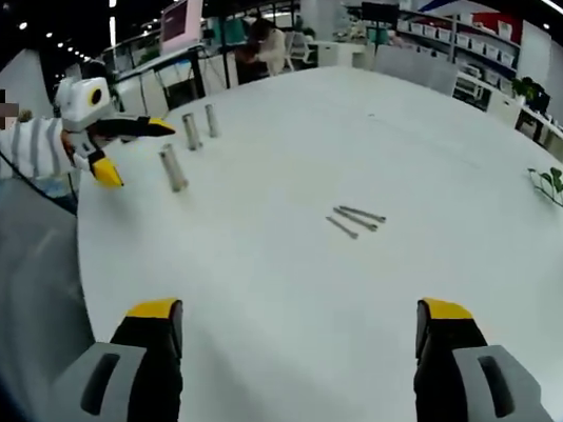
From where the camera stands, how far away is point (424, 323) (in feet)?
0.259

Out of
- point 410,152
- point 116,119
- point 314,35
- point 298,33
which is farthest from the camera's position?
point 314,35

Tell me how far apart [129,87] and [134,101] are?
0.151m

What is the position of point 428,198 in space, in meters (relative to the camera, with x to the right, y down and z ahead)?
(0.186, -0.015, 0.240)

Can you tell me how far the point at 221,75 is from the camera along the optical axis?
1764 millimetres

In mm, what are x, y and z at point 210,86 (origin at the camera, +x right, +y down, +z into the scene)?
(-681, -1155, 1791)

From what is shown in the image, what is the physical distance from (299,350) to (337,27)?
572.9 cm

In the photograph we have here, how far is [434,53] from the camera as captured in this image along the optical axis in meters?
2.821

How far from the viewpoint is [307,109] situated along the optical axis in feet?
1.490

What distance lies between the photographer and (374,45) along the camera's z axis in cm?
275.3

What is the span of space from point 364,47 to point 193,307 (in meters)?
4.119

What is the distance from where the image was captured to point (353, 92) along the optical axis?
562 millimetres

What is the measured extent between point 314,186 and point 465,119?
0.585 meters

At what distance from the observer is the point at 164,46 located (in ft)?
2.213

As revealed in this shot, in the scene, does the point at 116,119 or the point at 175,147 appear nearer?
the point at 116,119

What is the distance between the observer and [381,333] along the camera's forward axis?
0.143m

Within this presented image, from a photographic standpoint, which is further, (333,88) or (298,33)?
(298,33)

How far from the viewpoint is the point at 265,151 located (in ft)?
1.103

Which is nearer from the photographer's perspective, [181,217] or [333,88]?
[181,217]

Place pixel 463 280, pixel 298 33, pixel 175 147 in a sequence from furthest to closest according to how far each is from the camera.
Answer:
1. pixel 298 33
2. pixel 175 147
3. pixel 463 280

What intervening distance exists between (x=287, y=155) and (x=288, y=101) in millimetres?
261

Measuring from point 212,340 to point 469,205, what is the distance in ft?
1.098

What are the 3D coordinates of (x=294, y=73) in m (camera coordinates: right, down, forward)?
(0.048, -0.558, 0.783)
